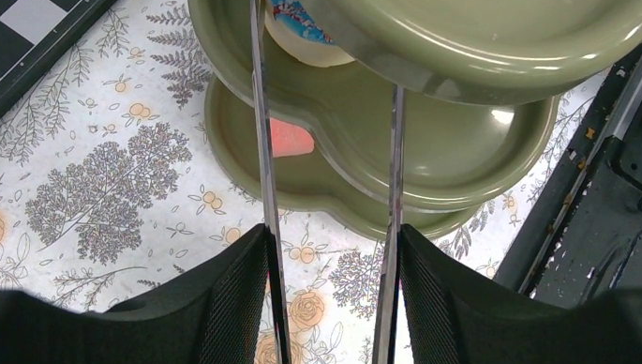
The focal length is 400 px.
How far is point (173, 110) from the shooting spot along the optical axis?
1.120 ft

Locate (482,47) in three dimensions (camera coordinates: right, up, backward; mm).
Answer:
(38, 32, -93)

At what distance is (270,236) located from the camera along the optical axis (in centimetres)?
13.8

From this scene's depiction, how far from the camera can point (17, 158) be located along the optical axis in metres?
0.324

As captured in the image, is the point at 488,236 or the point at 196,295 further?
the point at 488,236

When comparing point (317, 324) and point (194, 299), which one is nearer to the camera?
point (194, 299)

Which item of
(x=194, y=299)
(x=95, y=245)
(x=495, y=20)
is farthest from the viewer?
(x=95, y=245)

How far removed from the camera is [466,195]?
203mm

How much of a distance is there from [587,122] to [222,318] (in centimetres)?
42.1

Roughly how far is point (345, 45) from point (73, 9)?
32.4cm

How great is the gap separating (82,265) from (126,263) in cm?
3.2

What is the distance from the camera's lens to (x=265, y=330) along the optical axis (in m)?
0.313

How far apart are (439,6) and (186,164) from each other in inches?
10.68

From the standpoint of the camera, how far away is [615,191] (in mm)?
355

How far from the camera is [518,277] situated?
1.110 feet

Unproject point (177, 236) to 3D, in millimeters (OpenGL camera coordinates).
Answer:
(-112, -43, -322)

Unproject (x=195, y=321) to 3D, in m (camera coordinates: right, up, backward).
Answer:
(-0.021, -0.024, -0.070)

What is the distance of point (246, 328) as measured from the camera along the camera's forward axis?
0.345 feet

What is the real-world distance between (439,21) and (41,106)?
0.348 metres

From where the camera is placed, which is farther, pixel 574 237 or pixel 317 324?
pixel 574 237

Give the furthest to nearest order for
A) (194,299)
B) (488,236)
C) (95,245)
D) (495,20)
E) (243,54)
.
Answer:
(488,236)
(95,245)
(243,54)
(495,20)
(194,299)

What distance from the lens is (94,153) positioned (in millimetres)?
330

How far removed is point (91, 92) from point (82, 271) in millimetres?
144
